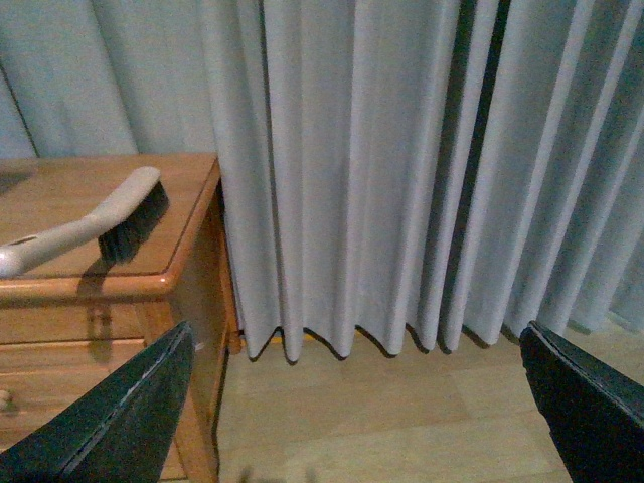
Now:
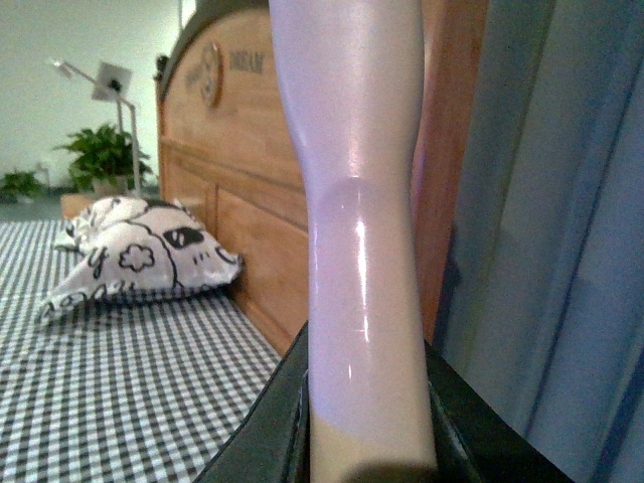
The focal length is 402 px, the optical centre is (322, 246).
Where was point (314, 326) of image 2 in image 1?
moved
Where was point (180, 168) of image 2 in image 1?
out of view
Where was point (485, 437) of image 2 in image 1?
on the gripper
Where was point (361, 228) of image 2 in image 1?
moved
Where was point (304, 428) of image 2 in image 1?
on the gripper
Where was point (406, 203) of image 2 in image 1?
moved
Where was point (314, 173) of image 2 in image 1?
moved
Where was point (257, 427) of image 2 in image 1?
on the gripper
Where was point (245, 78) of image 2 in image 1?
out of view
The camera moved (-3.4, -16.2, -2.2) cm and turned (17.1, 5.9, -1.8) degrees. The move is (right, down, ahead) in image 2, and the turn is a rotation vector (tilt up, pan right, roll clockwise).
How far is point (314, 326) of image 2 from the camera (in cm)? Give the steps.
In image 1: it moved, so can't triangulate
Depth ≈ 8.1 cm
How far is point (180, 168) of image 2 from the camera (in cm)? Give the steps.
In image 1: out of view, so can't triangulate
Depth ≈ 125.7 cm
